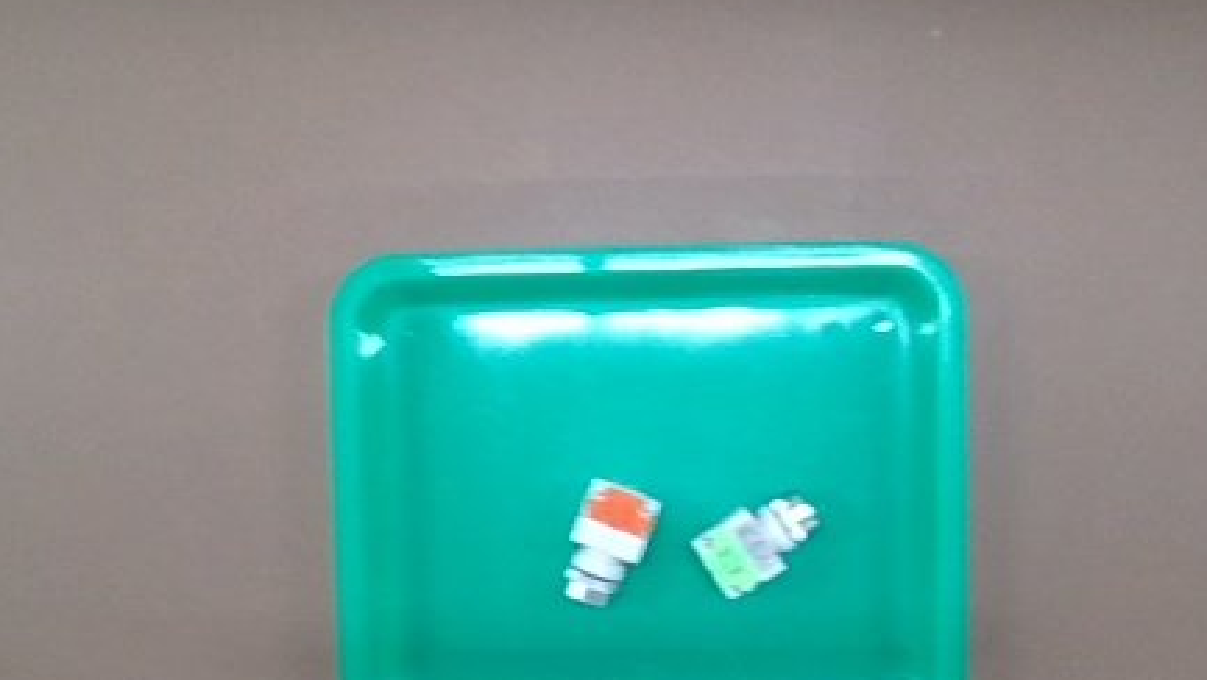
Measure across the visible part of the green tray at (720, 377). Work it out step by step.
Physical size ≈ 33.0 cm
Edges: (335, 497), (963, 497)
Size in the image = 963 − 335 = 628 px
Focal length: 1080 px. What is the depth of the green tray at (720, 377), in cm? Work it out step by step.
Distance = focal length × physical size ÷ size in the image = 1080 × 33.0 ÷ 628 = 56.8 cm
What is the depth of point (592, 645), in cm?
60.7
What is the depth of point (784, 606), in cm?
59.9
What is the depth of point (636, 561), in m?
0.598
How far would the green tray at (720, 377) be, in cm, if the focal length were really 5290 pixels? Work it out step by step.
Distance = focal length × physical size ÷ size in the image = 5290 × 33.0 ÷ 628 = 278.0 cm
